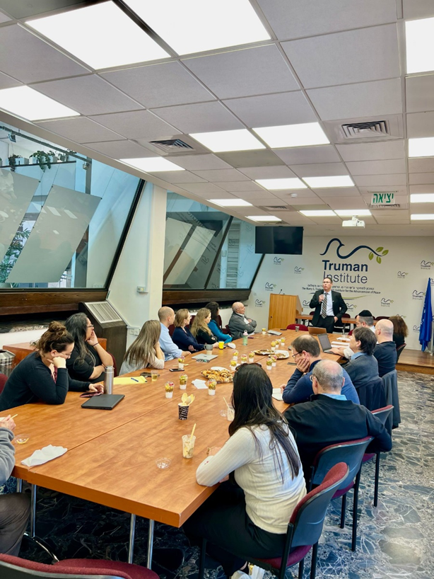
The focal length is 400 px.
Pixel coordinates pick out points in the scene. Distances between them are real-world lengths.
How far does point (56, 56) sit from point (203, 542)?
3130 millimetres

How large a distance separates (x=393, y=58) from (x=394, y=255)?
977 cm

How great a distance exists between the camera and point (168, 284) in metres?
9.04

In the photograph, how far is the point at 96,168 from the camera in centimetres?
653

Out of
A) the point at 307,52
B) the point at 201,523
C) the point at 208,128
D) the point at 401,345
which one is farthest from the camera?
the point at 401,345

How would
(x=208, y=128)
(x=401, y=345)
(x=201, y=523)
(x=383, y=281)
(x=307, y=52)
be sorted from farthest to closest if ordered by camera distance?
(x=383, y=281) → (x=401, y=345) → (x=208, y=128) → (x=307, y=52) → (x=201, y=523)

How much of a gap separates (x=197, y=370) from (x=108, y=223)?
3.85 metres

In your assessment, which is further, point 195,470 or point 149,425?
point 149,425

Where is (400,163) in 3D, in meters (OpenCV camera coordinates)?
(2.10, -1.43, 4.61)

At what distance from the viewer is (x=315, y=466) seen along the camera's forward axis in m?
2.48

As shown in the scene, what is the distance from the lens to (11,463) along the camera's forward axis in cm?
186

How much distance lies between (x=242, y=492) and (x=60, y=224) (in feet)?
16.7

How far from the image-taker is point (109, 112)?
12.1 feet

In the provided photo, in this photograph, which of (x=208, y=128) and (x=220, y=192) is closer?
(x=208, y=128)

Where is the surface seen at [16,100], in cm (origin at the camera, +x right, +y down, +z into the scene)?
(-178, -167, 359)

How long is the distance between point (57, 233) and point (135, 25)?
14.1 ft

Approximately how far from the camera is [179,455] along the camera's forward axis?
2205mm

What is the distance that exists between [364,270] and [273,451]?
10.8 metres

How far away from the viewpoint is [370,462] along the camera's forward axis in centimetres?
424

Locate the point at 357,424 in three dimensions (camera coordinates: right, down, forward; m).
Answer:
(0.87, 0.84, 2.51)

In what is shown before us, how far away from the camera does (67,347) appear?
2861 mm

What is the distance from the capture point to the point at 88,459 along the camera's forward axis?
2.06 m

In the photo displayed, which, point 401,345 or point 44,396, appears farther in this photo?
point 401,345
